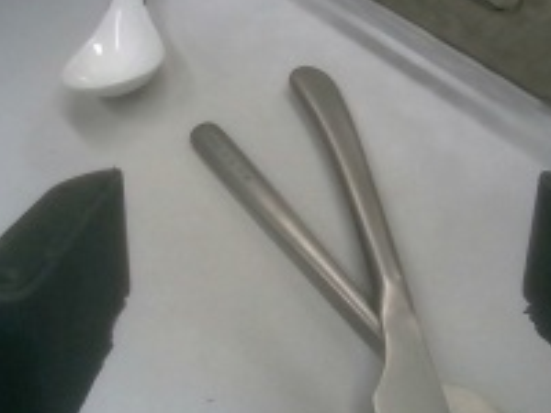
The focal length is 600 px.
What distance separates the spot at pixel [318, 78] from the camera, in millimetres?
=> 246
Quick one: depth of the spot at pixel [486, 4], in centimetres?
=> 22.0
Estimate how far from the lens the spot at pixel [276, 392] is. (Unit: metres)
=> 0.183
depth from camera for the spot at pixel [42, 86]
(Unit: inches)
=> 10.5
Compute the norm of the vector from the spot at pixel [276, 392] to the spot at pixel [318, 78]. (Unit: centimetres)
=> 12.7
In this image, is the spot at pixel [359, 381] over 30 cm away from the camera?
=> No.
